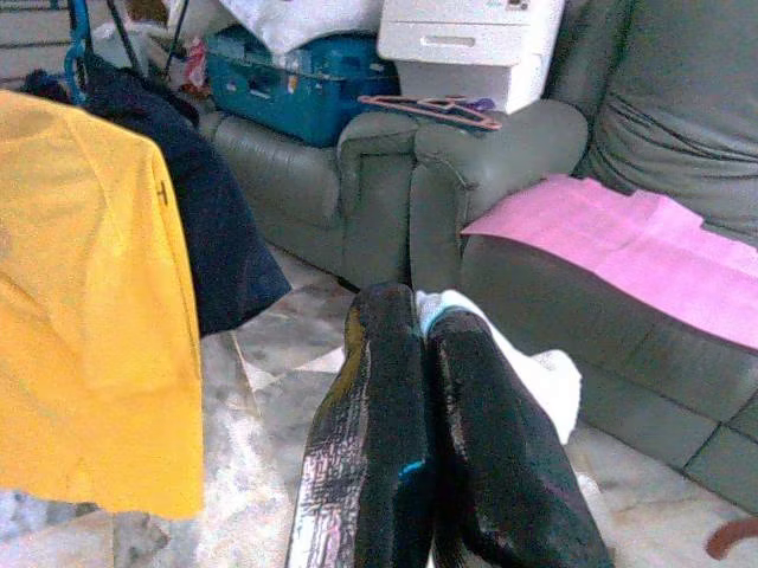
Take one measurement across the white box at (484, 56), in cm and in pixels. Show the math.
Actual size: about 43.3 cm
Edges: (383, 56), (550, 56)
Size in pixels = 550 - 383 = 167 px
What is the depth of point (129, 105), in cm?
51.1
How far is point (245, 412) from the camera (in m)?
1.065
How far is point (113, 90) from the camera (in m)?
0.520
